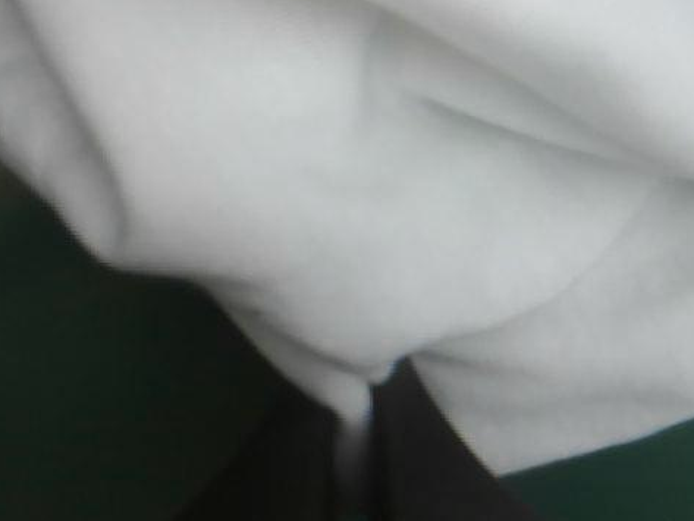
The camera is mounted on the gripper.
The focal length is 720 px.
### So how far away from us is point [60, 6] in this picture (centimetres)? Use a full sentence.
Point [60, 6] is at a depth of 7.3 centimetres.

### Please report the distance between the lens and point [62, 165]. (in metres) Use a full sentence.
From the lens, point [62, 165] is about 0.082 metres away.

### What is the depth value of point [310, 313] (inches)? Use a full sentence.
Point [310, 313] is at a depth of 3.6 inches.

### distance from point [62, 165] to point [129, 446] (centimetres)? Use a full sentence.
The vector from point [62, 165] to point [129, 446] has a length of 6.4 centimetres.

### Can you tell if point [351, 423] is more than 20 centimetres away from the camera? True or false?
False.

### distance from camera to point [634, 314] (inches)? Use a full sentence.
Point [634, 314] lies at roughly 4.5 inches from the camera.

